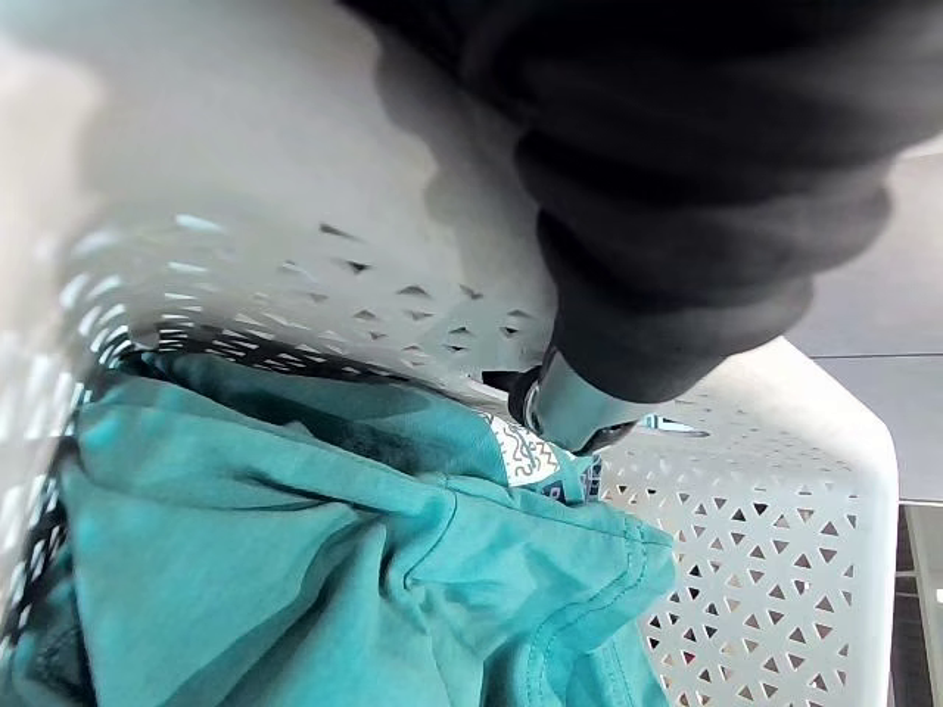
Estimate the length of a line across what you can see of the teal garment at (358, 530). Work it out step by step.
Real size ≈ 21.3 cm
Edge pixels: (69, 530), (657, 530)
Apparent size = 657 - 69 = 588 px
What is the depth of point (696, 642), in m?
0.244
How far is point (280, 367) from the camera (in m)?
0.167
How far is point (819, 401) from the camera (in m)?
0.170
